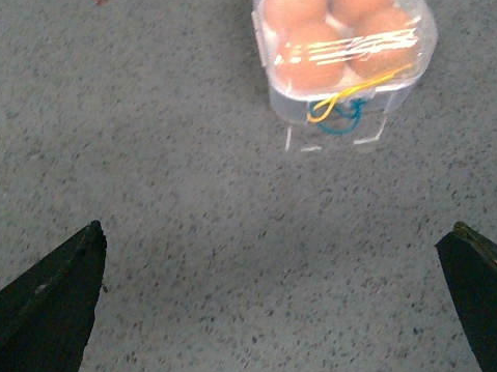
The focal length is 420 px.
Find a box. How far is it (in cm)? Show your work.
Position in the image: (362, 74)
Edge pixels: (262, 60), (435, 27)
Span in pixels = √((435 − 262)² + (60 − 27)²) = 176 px
True span ≈ 10.0 cm
Distance = focal length × true span ÷ span in pixels = 420 × 10.0 ÷ 176 = 23.9 cm
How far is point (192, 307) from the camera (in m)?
0.224
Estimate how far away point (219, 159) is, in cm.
26.5
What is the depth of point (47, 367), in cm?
7.4
